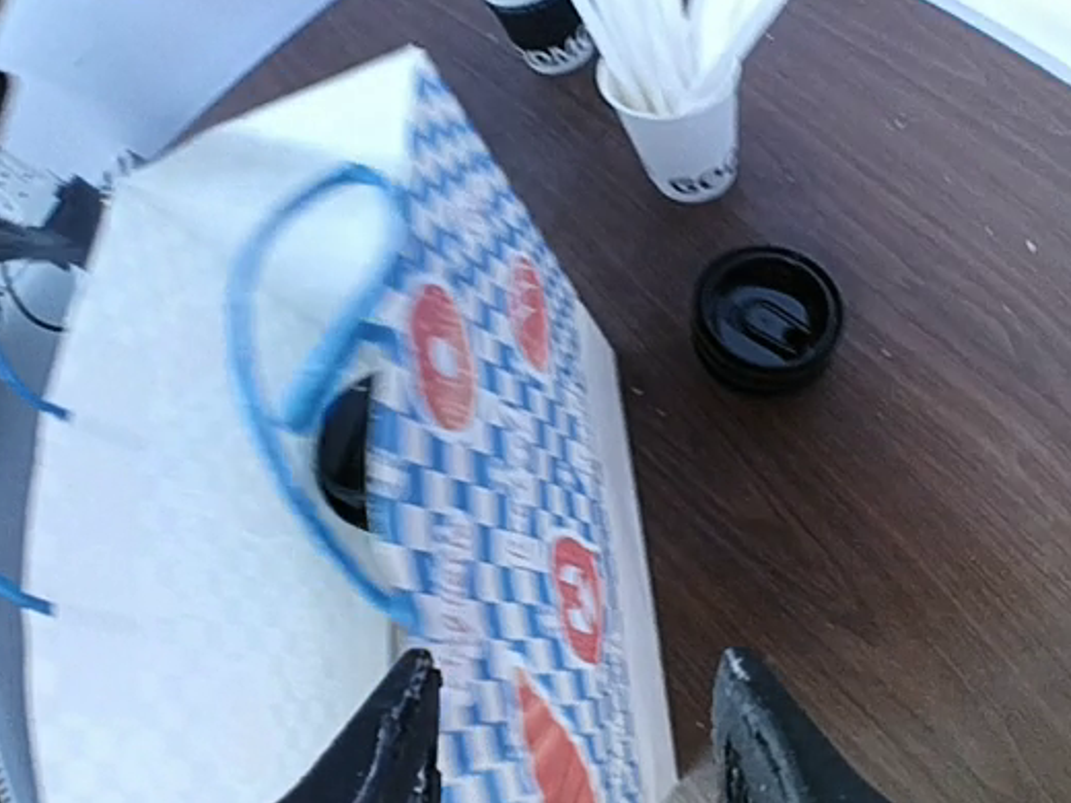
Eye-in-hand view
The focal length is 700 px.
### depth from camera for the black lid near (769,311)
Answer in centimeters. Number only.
41.3

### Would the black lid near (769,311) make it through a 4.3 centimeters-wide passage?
No.

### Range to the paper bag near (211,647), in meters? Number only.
0.244

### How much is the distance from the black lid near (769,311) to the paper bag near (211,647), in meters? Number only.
0.350

